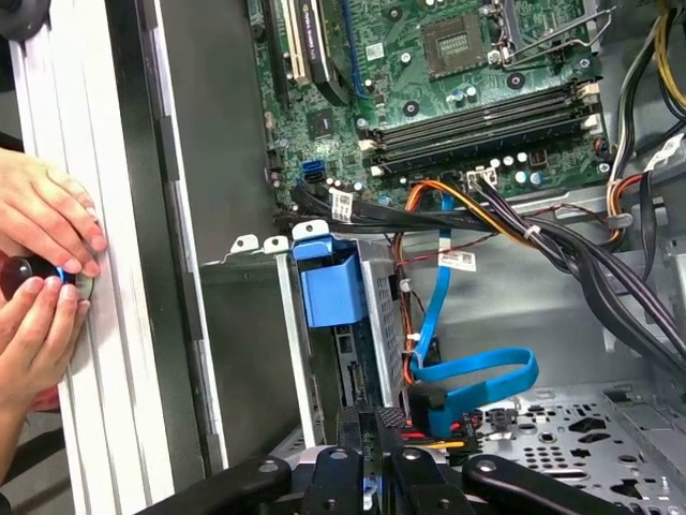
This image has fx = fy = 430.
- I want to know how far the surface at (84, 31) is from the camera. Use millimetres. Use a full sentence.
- From the viewpoint of this photo, the surface at (84, 31) is 441 millimetres away.
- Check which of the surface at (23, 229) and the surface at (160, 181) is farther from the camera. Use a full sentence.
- Between the surface at (23, 229) and the surface at (160, 181), the greater distance from the camera belongs to the surface at (23, 229).
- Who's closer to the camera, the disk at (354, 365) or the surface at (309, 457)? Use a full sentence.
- For the disk at (354, 365) versus the surface at (309, 457), closer to the camera is the surface at (309, 457).
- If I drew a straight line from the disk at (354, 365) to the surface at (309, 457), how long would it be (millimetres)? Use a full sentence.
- A string stretched from the disk at (354, 365) to the surface at (309, 457) would measure 80 millimetres.
